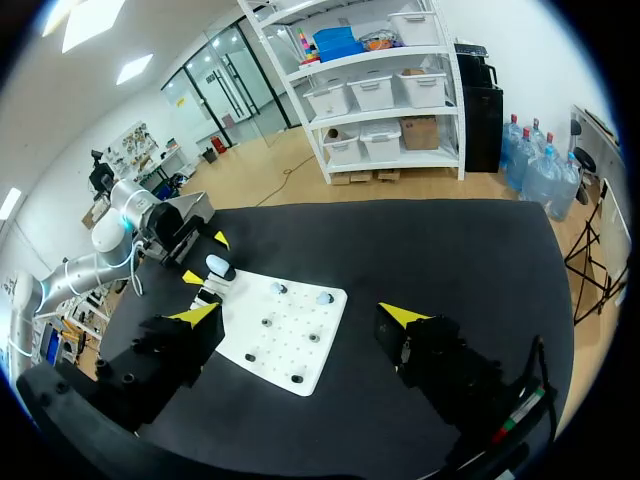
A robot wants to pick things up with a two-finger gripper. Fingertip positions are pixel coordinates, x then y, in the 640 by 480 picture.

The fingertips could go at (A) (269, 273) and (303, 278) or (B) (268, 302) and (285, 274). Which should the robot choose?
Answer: B

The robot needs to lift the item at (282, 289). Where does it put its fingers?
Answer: [[274, 298], [284, 280]]

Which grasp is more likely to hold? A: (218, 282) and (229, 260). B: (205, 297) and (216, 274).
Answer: A

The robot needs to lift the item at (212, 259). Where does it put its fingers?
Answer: [[216, 281], [229, 260]]

